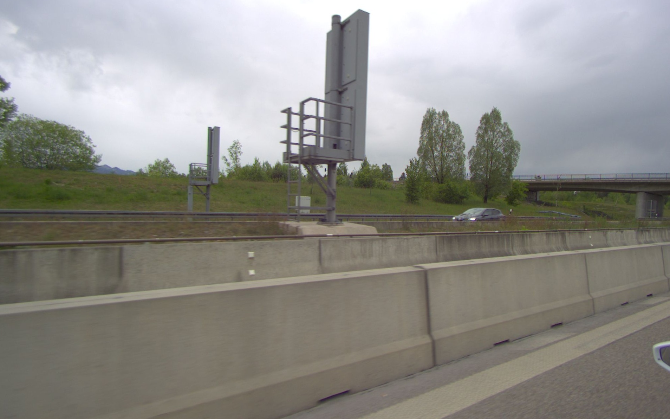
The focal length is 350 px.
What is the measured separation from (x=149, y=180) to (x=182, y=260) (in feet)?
86.4

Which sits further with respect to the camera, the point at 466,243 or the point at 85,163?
the point at 85,163

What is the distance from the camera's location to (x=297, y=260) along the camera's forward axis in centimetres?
685

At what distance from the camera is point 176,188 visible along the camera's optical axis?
28.0 metres

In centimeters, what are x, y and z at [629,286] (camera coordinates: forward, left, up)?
(602, -517, -130)

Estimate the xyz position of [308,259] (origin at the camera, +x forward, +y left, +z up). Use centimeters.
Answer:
(699, 53, -96)

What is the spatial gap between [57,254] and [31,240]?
0.72 meters

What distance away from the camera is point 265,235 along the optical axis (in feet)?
23.5

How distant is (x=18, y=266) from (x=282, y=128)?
5.31 metres

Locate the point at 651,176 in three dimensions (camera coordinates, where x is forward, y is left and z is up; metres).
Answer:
(69.04, -63.71, 6.27)

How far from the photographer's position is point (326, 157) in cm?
743

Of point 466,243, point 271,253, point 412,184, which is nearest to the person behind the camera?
point 271,253

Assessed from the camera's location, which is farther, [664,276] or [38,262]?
[664,276]

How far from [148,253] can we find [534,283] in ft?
18.4

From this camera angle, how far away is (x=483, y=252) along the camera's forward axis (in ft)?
33.0

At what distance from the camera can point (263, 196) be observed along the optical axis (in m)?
30.2

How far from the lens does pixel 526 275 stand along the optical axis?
434cm

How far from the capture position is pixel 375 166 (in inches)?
1712

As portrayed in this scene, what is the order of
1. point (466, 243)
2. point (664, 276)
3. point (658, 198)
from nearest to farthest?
point (664, 276) < point (466, 243) < point (658, 198)

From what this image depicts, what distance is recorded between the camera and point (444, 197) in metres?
48.5

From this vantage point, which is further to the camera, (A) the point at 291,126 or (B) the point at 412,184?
(B) the point at 412,184

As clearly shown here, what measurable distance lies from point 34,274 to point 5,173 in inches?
1003

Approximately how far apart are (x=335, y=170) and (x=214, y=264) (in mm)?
3593
